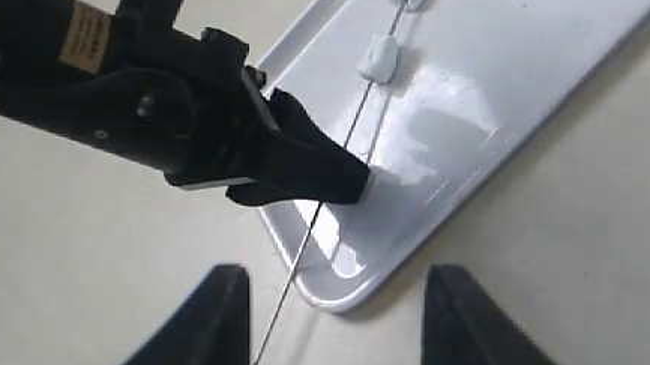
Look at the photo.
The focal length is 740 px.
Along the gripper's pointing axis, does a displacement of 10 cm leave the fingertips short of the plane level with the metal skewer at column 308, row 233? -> yes
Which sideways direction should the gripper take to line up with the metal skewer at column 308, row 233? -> left
